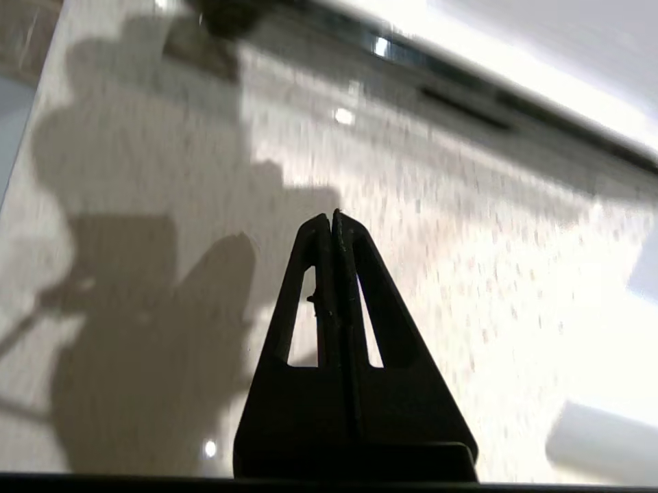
**Question:** What depth would a depth sensor at the camera report for point [376, 141]? Measure in cm.
**Answer:** 21.2

**Question:** What's the camera's distance to point [620, 87]? Measure in cm.
**Answer:** 16.1

**Question:** Quick one: depth of point [98, 37]? Measure in cm.
**Answer:** 18.0

**Question:** distance from camera to point [93, 87]? Measure in cm.
**Answer:** 18.4

